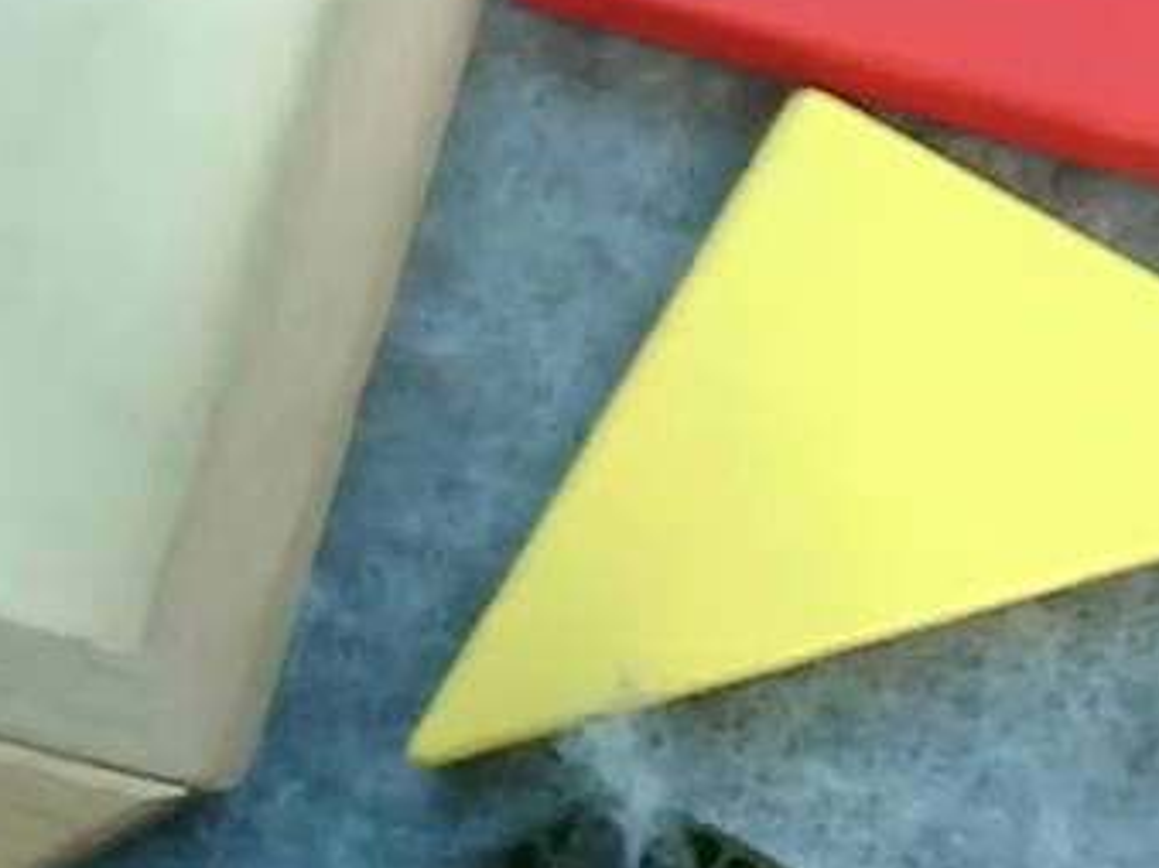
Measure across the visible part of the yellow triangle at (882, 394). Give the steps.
True size ≈ 4.8 cm
Edges: (798, 95), (947, 621)
Size in pixels = sqrt((947 - 798)^2 + (621 - 95)^2) = 547 px
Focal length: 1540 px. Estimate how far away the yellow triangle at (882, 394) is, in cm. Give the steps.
Distance from the camera = focal length * true size / size in pixels = 1540 * 4.8 / 547 = 13.5 cm
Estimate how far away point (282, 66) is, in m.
0.14
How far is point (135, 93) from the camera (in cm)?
14.0
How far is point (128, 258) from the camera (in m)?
0.14
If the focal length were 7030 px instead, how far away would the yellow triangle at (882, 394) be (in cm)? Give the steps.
Distance from the camera = focal length * true size / size in pixels = 7030 * 4.8 / 547 = 61.7 cm
